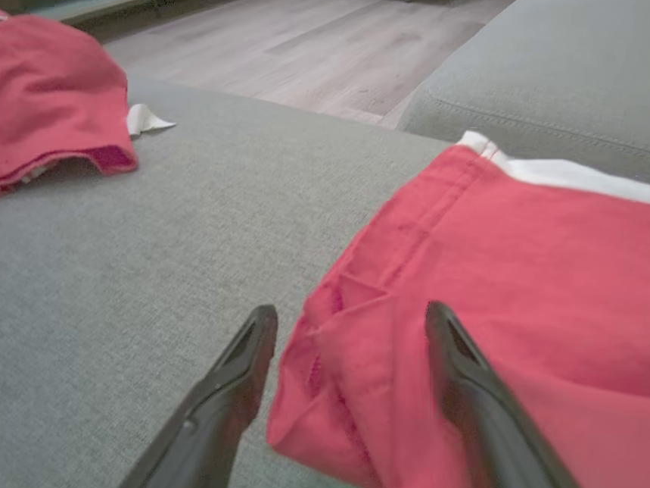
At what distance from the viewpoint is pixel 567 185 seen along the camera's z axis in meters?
0.15

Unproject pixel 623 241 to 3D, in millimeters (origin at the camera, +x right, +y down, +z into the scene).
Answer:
(103, -1, 122)

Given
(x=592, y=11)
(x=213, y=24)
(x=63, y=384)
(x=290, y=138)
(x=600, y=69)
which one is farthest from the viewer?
(x=213, y=24)

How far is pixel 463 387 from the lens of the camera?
75mm

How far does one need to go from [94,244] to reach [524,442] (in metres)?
0.23

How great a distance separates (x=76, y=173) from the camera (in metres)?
0.27

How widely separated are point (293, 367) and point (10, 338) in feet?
0.49

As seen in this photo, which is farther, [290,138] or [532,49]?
[532,49]

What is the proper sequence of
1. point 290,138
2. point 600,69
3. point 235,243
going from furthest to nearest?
point 600,69, point 290,138, point 235,243

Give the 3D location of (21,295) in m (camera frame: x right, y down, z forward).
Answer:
(-0.151, 0.026, 0.189)

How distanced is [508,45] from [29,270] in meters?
0.60

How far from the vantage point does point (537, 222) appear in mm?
135

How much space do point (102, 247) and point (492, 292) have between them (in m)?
0.20

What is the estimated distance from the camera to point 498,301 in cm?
11.1

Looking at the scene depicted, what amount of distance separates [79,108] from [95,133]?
25mm

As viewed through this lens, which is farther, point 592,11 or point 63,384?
point 592,11

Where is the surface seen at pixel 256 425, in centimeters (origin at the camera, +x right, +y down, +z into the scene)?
(-2.5, 6.5, 13.0)

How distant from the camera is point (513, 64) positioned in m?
0.48

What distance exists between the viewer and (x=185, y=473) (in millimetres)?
58

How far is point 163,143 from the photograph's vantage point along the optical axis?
30.2 centimetres

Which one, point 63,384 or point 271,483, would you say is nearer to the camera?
point 271,483

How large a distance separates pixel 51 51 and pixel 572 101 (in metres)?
0.50

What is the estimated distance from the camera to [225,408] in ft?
0.23
